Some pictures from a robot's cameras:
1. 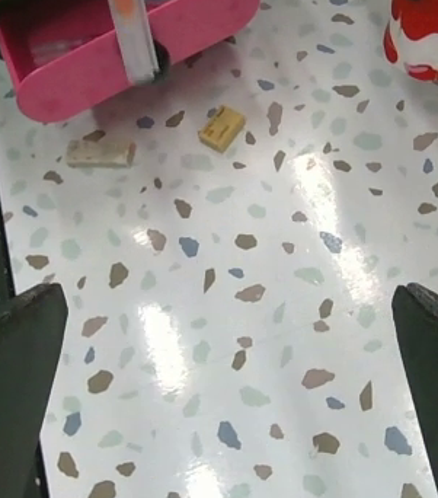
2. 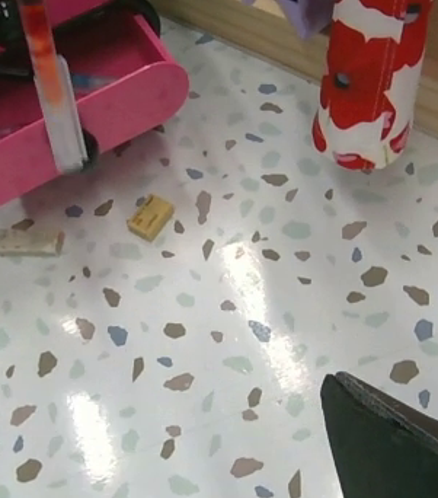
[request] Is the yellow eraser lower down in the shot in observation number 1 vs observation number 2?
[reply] no
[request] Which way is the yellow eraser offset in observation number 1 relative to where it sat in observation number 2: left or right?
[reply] right
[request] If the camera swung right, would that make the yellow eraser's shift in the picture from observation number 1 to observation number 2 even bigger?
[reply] yes
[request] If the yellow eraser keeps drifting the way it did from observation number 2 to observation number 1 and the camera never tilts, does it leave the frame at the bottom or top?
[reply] top
